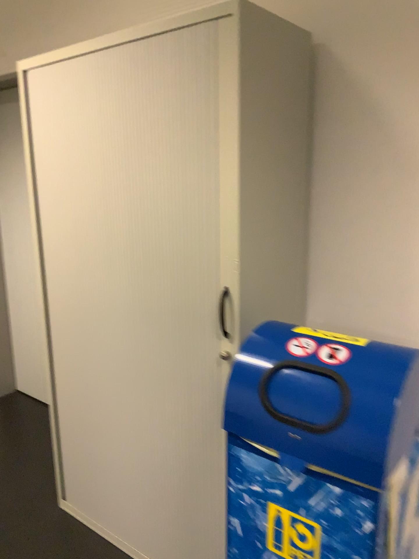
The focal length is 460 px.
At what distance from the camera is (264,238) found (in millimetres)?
1407

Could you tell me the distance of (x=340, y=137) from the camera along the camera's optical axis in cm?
147

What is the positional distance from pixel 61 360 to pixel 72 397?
0.16 metres

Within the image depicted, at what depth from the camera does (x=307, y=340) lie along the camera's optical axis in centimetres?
108

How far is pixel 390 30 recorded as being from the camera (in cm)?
133

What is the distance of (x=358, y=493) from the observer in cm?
92

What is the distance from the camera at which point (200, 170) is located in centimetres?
129

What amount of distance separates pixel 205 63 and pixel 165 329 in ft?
2.60

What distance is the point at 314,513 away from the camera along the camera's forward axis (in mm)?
992

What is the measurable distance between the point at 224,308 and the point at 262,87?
0.63m

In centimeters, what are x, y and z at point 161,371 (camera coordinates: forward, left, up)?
(154, 16, -32)

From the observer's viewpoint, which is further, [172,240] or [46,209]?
[46,209]

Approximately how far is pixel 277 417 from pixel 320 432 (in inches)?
4.0

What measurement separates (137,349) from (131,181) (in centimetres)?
56

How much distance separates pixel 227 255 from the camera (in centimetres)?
129

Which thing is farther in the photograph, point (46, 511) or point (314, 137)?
point (46, 511)

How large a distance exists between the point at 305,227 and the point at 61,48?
41.2 inches

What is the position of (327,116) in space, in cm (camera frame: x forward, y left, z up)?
(148, -38, 50)

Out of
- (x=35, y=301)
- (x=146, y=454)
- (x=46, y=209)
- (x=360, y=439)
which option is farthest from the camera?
(x=35, y=301)

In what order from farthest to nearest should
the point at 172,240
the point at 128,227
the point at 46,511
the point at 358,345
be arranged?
the point at 46,511 > the point at 128,227 > the point at 172,240 > the point at 358,345

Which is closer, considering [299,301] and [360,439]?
[360,439]

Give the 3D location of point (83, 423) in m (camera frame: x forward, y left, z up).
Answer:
(1.89, 0.51, -0.61)

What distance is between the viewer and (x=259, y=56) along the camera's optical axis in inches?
50.2
